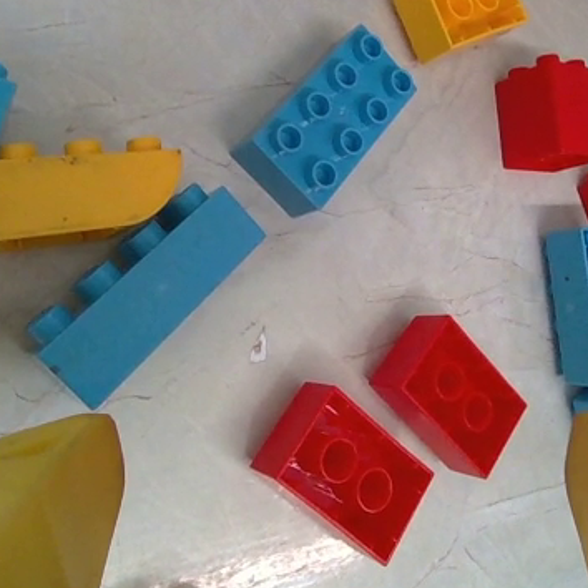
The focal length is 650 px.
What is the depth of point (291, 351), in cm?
21.6
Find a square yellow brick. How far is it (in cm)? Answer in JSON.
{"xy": [452, 5], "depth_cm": 26.1}
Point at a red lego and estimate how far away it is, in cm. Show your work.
Position in the image: (441, 384)
Edges: (399, 338), (503, 448)
Span in pixels = √((503 - 399)² + (448 - 338)²) = 151 px
True span ≈ 5.2 cm
Distance from the camera = focal length × true span / span in pixels = 650 × 5.2 / 151 = 22.4 cm
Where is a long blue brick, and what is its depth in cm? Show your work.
Position in the image: (175, 259)
Edges: (56, 372), (231, 197)
Span in pixels = √((231 - 56)² + (372 - 197)²) = 247 px
True span ≈ 6.2 cm
Distance from the camera = focal length × true span / span in pixels = 650 × 6.2 / 247 = 16.3 cm
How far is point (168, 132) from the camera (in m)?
0.207
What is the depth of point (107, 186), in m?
0.164
